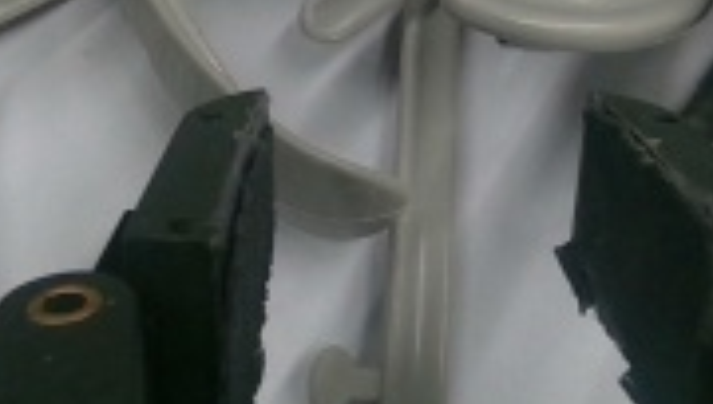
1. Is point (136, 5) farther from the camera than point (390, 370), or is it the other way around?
point (136, 5)
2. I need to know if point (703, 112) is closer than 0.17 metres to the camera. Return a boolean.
true
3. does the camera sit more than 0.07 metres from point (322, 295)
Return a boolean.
true
